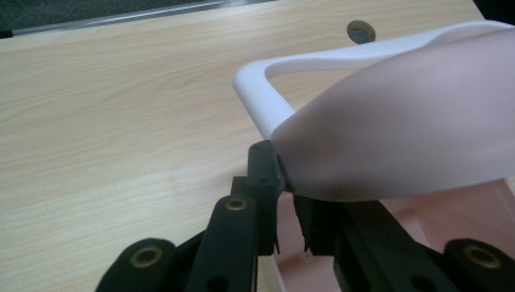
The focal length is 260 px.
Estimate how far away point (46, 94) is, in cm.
31.9
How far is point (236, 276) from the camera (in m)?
0.050
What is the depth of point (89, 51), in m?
0.343
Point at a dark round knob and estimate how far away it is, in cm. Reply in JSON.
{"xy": [361, 31], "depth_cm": 42.6}
